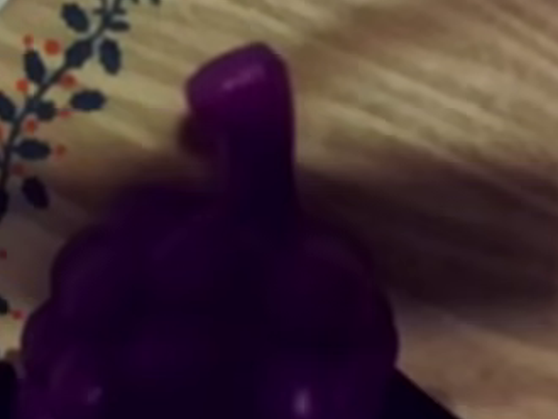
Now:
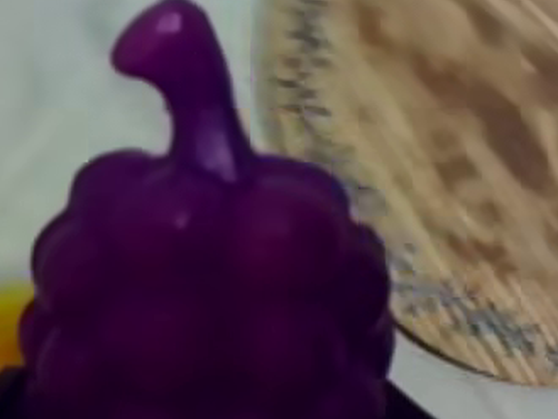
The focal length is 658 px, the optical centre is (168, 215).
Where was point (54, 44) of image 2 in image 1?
out of view
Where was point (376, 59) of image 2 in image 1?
out of view
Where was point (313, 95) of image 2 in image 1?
out of view
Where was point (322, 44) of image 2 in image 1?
out of view
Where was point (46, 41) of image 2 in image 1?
out of view
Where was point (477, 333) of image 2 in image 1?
out of view
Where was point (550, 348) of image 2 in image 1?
out of view
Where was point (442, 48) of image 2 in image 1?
out of view
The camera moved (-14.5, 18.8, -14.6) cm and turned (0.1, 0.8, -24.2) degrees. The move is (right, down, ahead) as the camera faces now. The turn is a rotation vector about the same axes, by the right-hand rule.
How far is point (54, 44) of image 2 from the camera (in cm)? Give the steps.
Same point in image 1: out of view, so can't triangulate
Depth ≈ 35.1 cm
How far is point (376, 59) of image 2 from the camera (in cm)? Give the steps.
Same point in image 1: out of view, so can't triangulate
Depth ≈ 30.8 cm
